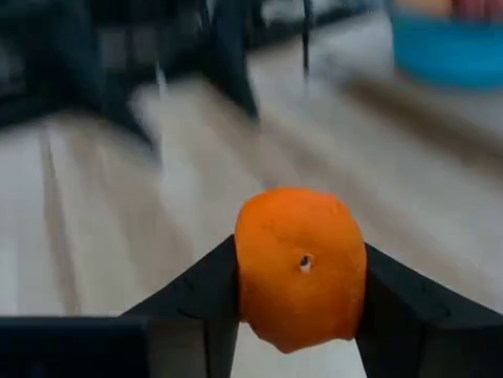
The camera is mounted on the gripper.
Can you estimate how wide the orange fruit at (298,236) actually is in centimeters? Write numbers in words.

three centimetres

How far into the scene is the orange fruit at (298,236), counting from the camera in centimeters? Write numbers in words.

eight centimetres

